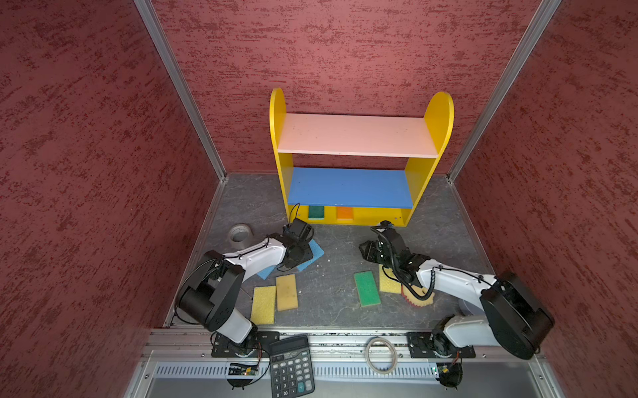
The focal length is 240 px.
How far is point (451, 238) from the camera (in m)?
1.010
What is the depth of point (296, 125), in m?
0.816
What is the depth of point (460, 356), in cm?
73.1
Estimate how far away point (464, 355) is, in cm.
73.3
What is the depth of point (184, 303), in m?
0.458
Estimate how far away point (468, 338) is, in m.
0.584
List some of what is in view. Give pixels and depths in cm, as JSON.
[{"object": "yellow sponge", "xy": [263, 312], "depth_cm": 80.3}, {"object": "tan yellow sponge", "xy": [286, 286], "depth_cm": 85.8}, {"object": "dark green scouring sponge", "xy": [316, 213], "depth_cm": 105.6}, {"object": "clear tape ring front", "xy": [373, 368], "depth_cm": 69.9}, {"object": "clear tape roll", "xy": [238, 233], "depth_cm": 101.1}, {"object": "black desk calculator", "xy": [290, 358], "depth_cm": 70.6}]
